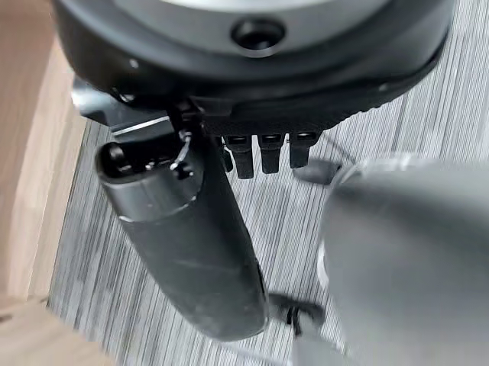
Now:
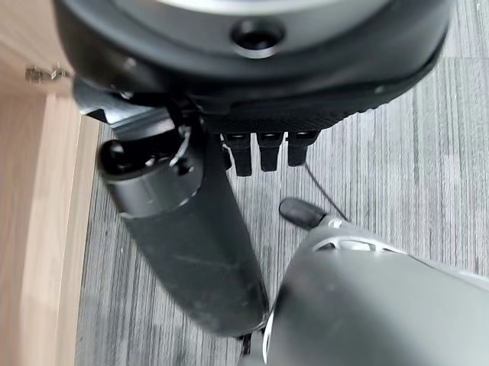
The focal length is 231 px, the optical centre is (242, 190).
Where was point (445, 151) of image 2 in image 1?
[429, 127]
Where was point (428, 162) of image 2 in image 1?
[408, 136]
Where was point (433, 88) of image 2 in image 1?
hidden
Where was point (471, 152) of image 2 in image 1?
[458, 132]
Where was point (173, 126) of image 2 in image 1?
moved
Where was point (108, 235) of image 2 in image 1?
hidden
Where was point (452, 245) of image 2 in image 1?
hidden
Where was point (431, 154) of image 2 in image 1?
[413, 128]
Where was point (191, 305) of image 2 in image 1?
on the gripper
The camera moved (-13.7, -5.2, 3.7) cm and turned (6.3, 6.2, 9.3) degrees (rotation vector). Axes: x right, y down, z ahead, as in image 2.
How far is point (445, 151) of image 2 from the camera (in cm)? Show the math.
Match in image 1: (429, 127)
Lens distortion: small
Corrected for the turn = (429, 127) rotated by (-6.3, -6.2, -9.3) degrees = (377, 133)
Parallax in x = 377 − 445 = -68 px
Pixels from centre = 377 − 242 = 135 px
Depth = (focal length × move right − pixels from centre × move ahead) ÷ parallax = (231 × (-13.7) − 135 × 3.7) ÷ (-68) = (-3164.7 − 499.5) ÷ (-68) = -3664.2 ÷ (-68) = 53.9 cm
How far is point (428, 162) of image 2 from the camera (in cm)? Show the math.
Match in image 1: (408, 136)
Lens distortion: small
Corrected for the turn = (408, 136) rotated by (-6.3, -6.2, -9.3) degrees = (362, 143)
Parallax in x = 362 − 428 = -66 px
Pixels from centre = 362 − 242 = 120 px
Depth = (focal length × move right − pixels from centre × move ahead) ÷ parallax = (231 × (-13.7) − 120 × 3.7) ÷ (-66) = (-3164.7 − 444) ÷ (-66) = -3608.7 ÷ (-66) = 54.7 cm
